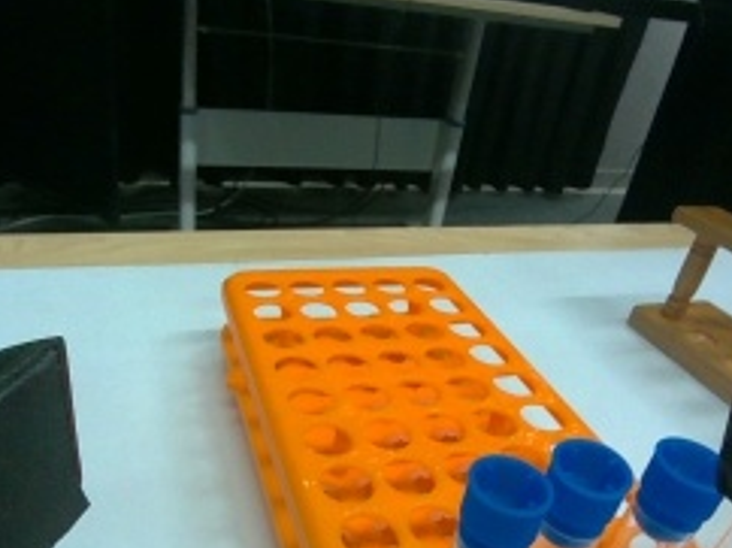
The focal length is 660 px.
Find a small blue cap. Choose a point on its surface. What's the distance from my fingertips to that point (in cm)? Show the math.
Where the fingertips would meet: at (391, 383), depth ≈ 11.4 cm
Small blue cap: at (682, 498), depth ≈ 13.6 cm
Ahead = object depth - fingertip depth = 13.6 - 11.4 = 2.2 cm
Right of the fingertips ≈ 6.3 cm
Down from the fingertips ≈ 2.5 cm
Straight-line distance = √(ahead² + right² + down²) = √(2.2² + 6.3² + 2.5²) = 7.1 cm
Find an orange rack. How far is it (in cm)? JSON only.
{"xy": [385, 389], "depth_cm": 26.5}
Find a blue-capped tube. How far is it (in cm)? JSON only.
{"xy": [506, 488], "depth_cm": 13.0}
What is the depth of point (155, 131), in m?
2.16
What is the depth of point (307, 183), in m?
2.38
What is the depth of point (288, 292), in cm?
32.3
